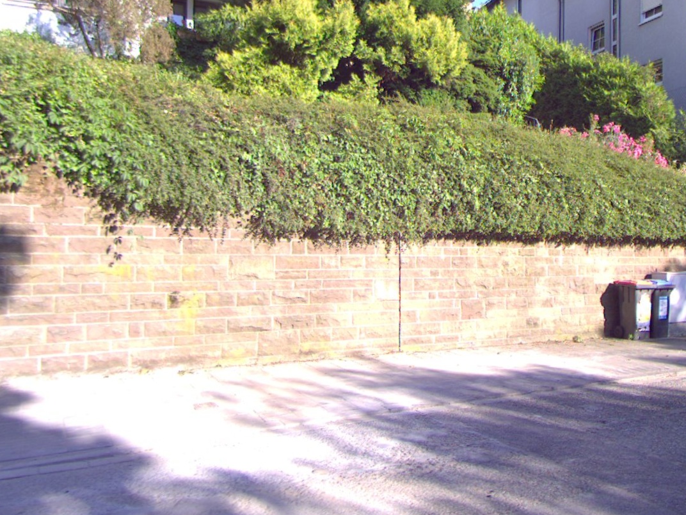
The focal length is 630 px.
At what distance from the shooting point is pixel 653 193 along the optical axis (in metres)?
10.3

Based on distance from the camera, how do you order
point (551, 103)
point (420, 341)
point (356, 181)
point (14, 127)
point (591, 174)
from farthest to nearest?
1. point (551, 103)
2. point (591, 174)
3. point (420, 341)
4. point (356, 181)
5. point (14, 127)

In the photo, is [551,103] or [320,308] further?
[551,103]

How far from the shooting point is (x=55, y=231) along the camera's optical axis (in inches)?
272

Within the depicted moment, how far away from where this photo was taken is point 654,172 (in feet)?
34.7

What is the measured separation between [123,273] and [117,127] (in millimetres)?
1530

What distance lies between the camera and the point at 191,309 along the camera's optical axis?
24.6 feet

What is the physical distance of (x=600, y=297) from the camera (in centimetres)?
1028

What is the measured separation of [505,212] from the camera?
905 centimetres

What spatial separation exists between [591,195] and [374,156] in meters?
3.77

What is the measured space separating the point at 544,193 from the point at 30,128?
6.83 m

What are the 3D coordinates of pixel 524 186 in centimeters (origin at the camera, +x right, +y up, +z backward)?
(270, 101, -912)

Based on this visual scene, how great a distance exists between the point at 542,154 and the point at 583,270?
206 centimetres

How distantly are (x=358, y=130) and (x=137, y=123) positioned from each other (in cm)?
274

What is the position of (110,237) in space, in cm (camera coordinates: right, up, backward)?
(-252, 21, -712)

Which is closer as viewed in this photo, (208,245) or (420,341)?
(208,245)

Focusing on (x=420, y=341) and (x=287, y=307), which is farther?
(x=420, y=341)

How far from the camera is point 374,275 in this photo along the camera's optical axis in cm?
849

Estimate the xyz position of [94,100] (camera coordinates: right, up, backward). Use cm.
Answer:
(-265, 163, -700)

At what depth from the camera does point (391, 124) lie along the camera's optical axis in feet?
28.2

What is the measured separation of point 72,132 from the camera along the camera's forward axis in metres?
6.94

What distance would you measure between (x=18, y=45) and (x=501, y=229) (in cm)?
653

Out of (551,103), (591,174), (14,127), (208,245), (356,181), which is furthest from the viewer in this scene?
(551,103)
